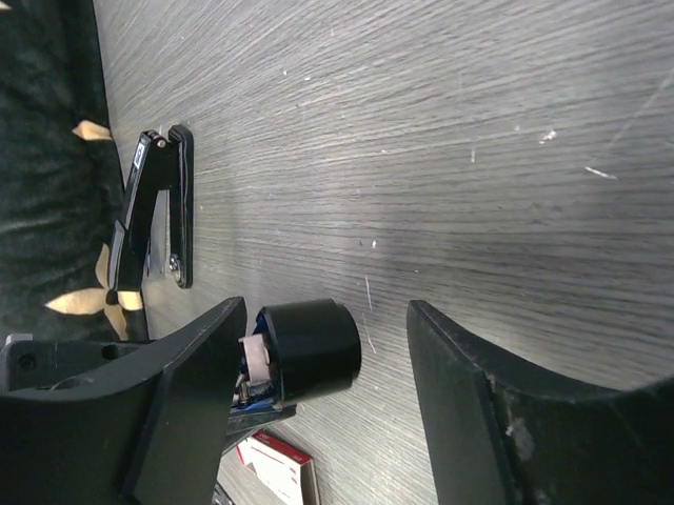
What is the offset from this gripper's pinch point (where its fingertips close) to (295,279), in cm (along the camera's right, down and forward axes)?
(-1.9, -0.5, 10.0)

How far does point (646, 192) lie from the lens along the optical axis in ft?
0.34

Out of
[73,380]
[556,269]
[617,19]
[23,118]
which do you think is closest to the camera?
[73,380]

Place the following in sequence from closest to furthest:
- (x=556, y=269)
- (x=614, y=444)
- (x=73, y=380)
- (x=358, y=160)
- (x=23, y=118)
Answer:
(x=614, y=444) < (x=73, y=380) < (x=556, y=269) < (x=358, y=160) < (x=23, y=118)

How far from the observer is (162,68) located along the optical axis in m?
0.37

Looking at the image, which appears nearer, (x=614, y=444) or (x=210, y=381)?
(x=614, y=444)

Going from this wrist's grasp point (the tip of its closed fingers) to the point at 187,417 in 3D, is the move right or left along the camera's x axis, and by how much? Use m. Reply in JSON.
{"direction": "left", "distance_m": 0.030}

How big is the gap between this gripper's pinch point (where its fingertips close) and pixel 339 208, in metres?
0.07

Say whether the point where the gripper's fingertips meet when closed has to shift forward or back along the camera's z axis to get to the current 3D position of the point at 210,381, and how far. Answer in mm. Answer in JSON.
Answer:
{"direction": "back", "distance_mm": 41}

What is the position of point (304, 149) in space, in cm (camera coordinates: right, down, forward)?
(-1.4, -5.7, 22.0)

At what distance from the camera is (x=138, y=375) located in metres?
0.08

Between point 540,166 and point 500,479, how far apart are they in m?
0.09

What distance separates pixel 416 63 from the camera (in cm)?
15.4

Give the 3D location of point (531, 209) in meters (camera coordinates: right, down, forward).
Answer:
(0.063, -0.015, 0.129)

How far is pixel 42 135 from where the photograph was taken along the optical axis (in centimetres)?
51.1

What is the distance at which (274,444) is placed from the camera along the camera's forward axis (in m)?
0.30

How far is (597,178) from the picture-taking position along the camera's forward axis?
0.11 m

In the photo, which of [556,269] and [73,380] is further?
[556,269]

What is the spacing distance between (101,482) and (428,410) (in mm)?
86

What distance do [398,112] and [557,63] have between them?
6.2 centimetres

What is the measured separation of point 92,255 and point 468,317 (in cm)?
54.8

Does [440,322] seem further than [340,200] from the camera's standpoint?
No

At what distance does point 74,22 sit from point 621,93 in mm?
629

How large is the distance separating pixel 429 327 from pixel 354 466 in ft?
0.51

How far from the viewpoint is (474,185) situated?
0.14 meters

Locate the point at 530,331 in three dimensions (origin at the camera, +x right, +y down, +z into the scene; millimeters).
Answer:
(66, 25, 137)

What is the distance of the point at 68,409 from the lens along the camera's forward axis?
5.1 cm
